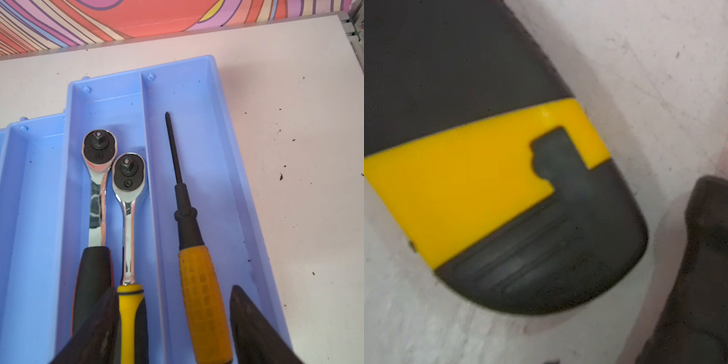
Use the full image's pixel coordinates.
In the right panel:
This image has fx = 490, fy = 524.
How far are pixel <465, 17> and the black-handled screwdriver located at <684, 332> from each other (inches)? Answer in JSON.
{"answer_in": 2.7}
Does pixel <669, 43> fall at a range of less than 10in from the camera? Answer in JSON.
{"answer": true}
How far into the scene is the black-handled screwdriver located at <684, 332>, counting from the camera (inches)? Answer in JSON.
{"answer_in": 3.7}
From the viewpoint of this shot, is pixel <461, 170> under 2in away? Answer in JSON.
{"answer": false}
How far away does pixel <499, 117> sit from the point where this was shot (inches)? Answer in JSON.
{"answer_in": 3.8}
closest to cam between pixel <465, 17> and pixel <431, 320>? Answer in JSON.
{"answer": "pixel <465, 17>"}
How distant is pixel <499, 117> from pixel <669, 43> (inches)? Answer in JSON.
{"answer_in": 1.6}
